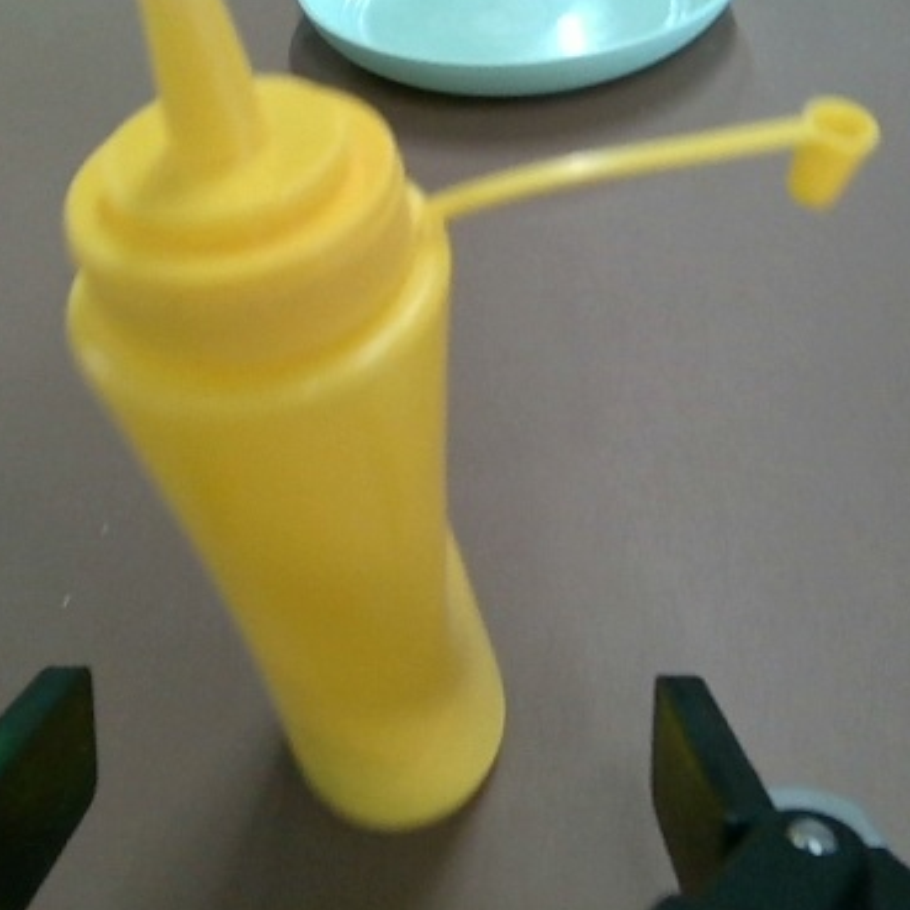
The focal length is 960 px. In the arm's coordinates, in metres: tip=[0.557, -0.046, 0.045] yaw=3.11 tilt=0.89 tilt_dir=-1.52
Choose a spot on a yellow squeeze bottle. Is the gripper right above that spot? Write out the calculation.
Yellow squeeze bottle: at (260, 292)
Spot straight below the gripper: (382, 694)
Gap right in the image ≈ 0.003 m
Gap up in the image ≈ -0.004 m
Image right, in the arm's axes = (cos(yaw), sin(yaw)) = (cos(3.11), sin(3.11)) = (-1.000, 0.032)
Image up, in the arm's axes = (-sin(yaw), cos(yaw)) = (-0.032, -1.000)
Move = gap right × image right + gap up × image up = 0.003 × (-1.000, 0.032) + (-0.004) × (-0.032, -1.000) = (-0.003, 0.004) m
New position = tip + move = (0.557, -0.046) + (-0.003, 0.004) = (0.554, -0.042) m
Length of the move = √((-0.003)² + 0.004²) = 0.005 m
Lined up (within 0.02 m)? 0.005 < 0.02, so yes
